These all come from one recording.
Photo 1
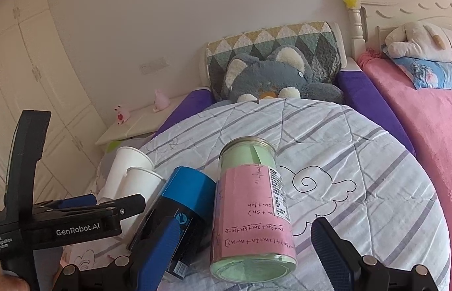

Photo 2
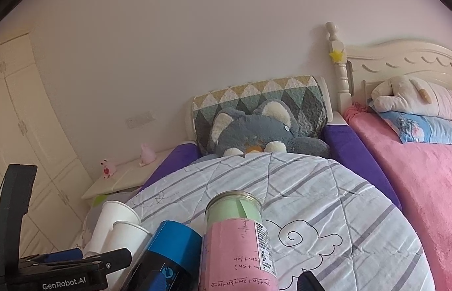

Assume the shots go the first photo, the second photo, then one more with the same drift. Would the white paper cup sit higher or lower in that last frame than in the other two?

lower

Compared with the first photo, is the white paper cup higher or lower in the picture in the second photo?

lower

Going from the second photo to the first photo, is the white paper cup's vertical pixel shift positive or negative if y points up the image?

positive

